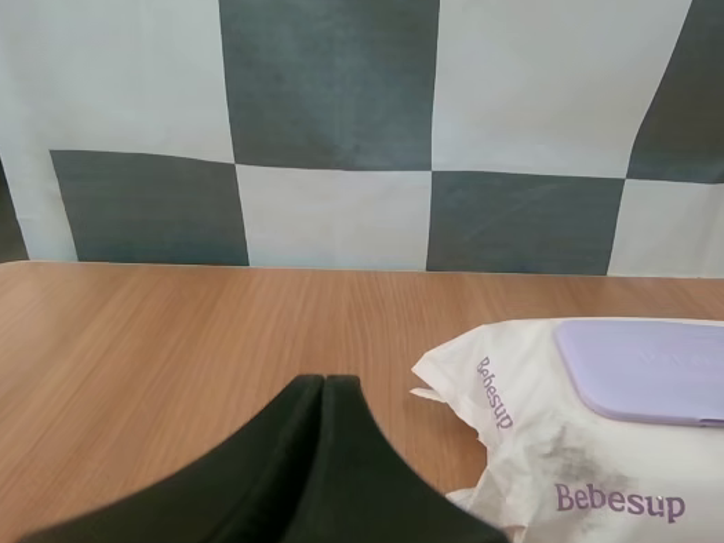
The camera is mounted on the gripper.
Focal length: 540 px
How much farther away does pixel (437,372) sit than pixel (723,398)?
approx. 7 centimetres
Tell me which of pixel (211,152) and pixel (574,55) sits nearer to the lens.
pixel (574,55)
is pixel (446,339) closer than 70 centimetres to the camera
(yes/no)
yes
